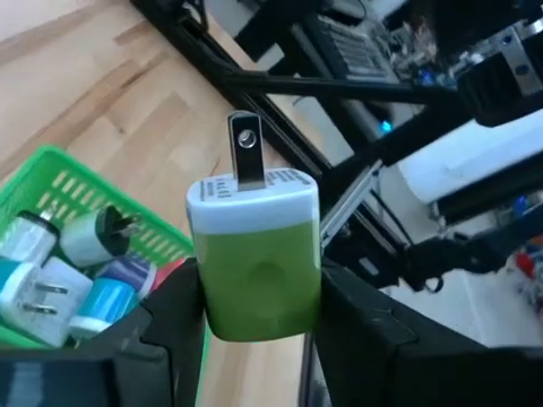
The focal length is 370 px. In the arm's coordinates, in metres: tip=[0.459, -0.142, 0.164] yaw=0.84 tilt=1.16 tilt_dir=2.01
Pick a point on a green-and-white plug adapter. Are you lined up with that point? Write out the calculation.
Green-and-white plug adapter: at (255, 254)
Where the gripper would land if it went straight down: (39, 375)
Offset right in the image ≈ -0.023 m, ignoring height (the point only appears right of the landing spot because of the viewpoint)
Offset up in the image ≈ -0.012 m, ignoring height (the point only appears above the landing spot because of the viewpoint)
Image right, in the arm's axes = (cos(yaw), sin(yaw)) = (cos(0.84), sin(0.84)) = (0.667, 0.745)
Image up, in the arm's axes = (-sin(yaw), cos(yaw)) = (-0.745, 0.667)
Move = offset right × image right + offset up × image up = -0.023 × (0.667, 0.745) + (-0.012) × (-0.745, 0.667) = (-0.006, -0.025) m
Goal = tip + move = (0.459, -0.142) + (-0.006, -0.025) = (0.453, -0.167) m
Length of the move = √((-0.006)² + (-0.025)²) = 0.026 m
Lined up (within 0.02 m)? 0.026 ≥ 0.02, so no
